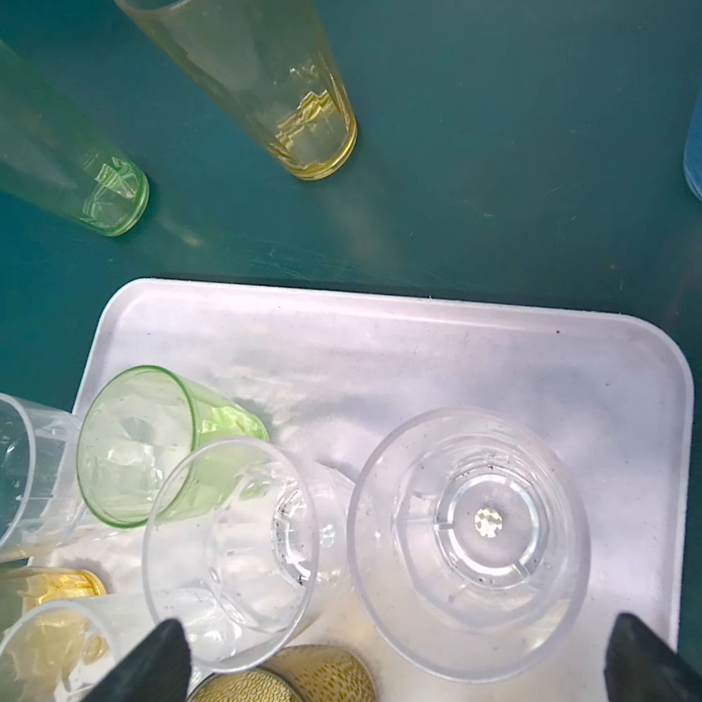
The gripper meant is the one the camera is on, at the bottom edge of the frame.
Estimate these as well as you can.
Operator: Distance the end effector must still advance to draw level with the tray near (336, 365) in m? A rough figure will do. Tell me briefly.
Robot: I'd say 0.21 metres.
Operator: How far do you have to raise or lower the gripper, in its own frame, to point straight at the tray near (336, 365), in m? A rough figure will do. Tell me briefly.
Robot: The gripper should go 0.04 metres down.
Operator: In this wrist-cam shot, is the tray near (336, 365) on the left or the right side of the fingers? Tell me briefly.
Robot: Going by the photo, left.
